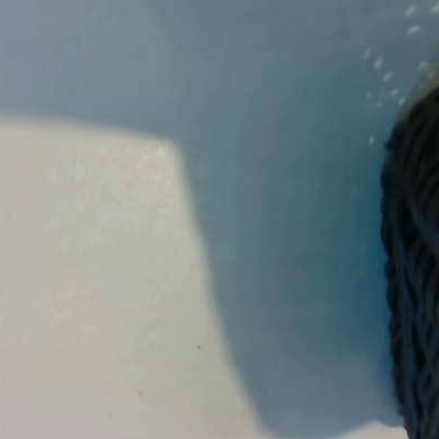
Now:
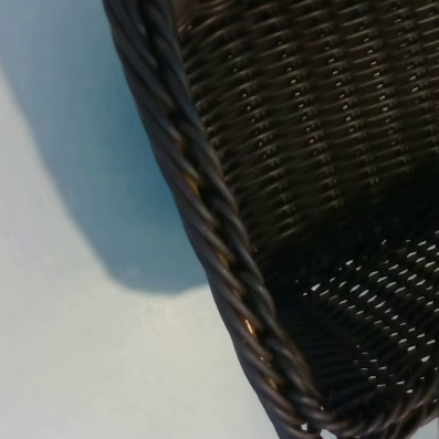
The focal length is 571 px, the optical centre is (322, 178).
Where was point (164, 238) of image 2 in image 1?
[315, 410]
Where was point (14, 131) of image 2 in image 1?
[173, 320]
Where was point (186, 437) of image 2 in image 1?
out of view
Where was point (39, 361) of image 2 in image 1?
out of view
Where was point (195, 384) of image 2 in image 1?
out of view
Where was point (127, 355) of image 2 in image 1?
out of view
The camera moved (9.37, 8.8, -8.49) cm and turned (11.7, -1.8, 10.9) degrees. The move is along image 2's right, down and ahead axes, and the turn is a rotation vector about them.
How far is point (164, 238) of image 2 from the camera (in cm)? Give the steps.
Match in image 1: (315, 410)
Lens distortion: small
Corrected for the turn = (315, 410) rotated by (-11.7, 1.8, -10.9) degrees = (394, 555)
Shift in y = 555 − 238 = 317 px
Pixels from centre = 555 − 178 = 377 px
Depth = (focal length × move down − pixels from centre × move ahead) / shift = (571 × 8.8 − 377 × (-8.49)) / 317 = (5024.8 − (-3200.73)) / 317 = 8225.53 / 317 = 25.9 cm
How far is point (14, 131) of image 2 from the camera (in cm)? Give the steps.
Match in image 1: (173, 320)
Lens distortion: small
Corrected for the turn = (173, 320) rotated by (-11.7, 1.8, -10.9) degrees = (224, 477)
Shift in y = 477 − 131 = 346 px
Pixels from centre = 477 − 178 = 299 px
Depth = (focal length × move down − pixels from centre × move ahead) / shift = (571 × 8.8 − 299 × (-8.49)) / 346 = (5024.8 − (-2538.51)) / 346 = 7563.31 / 346 = 21.9 cm
